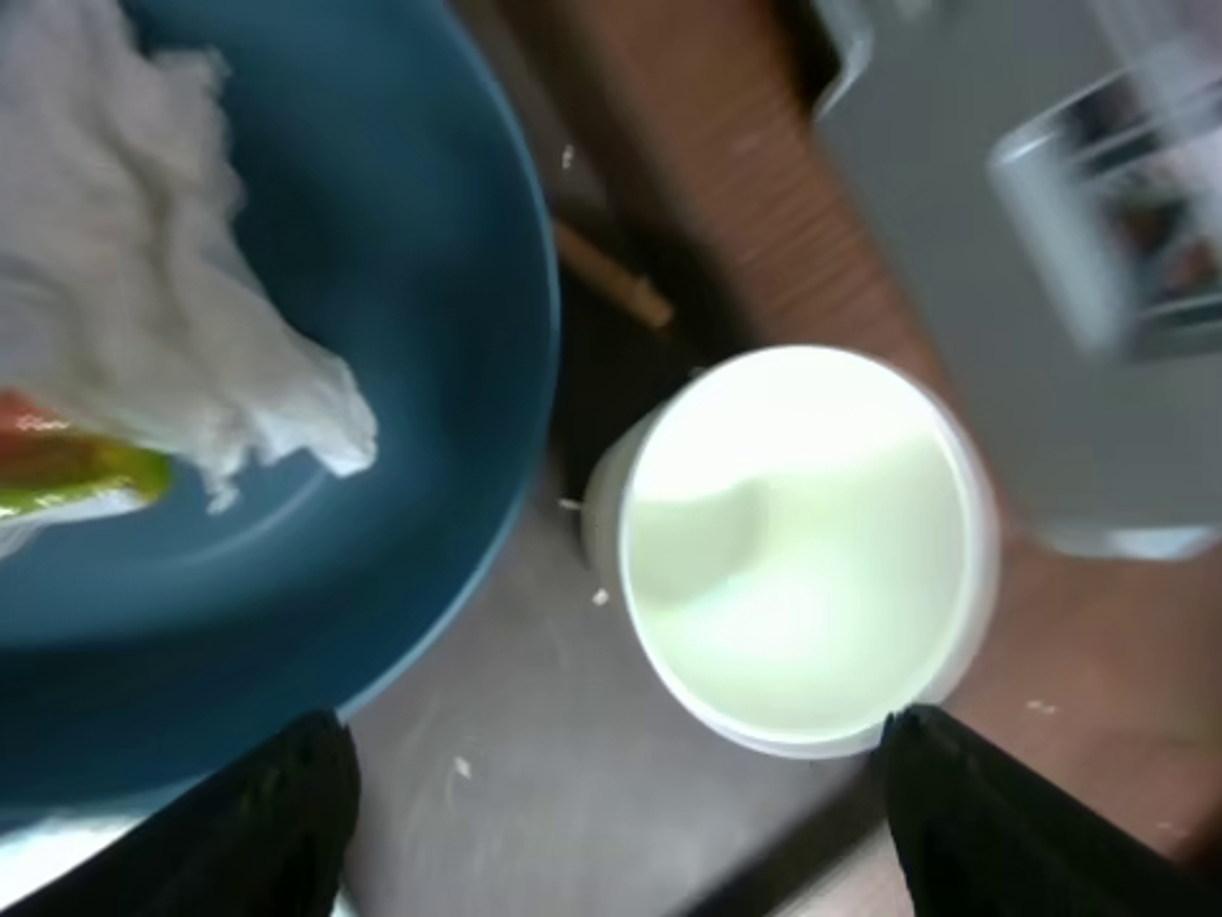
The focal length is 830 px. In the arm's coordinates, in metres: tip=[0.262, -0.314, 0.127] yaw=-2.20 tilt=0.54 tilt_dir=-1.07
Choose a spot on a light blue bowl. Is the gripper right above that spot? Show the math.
Light blue bowl: pixel (72, 678)
Where the gripper would land: (486, 594)
Gap right in the image ≈ -0.094 m
Gap up in the image ≈ -0.014 m
Image right, in the arm's axes = (cos(yaw), sin(yaw)) = (cos(-2.20), sin(-2.20)) = (-0.589, -0.808)
Image up, in the arm's axes = (-sin(yaw), cos(yaw)) = (0.808, -0.589)
Move = gap right × image right + gap up × image up = -0.094 × (-0.589, -0.808) + (-0.014) × (0.808, -0.589) = (0.044, 0.084) m
Target = tip + move = (0.262, -0.314) + (0.044, 0.084) = (0.306, -0.230) m
Length of the move = √(0.044² + 0.084²) = 0.095 m
Lined up (within 0.02 m)? 0.095 ≥ 0.02, so no
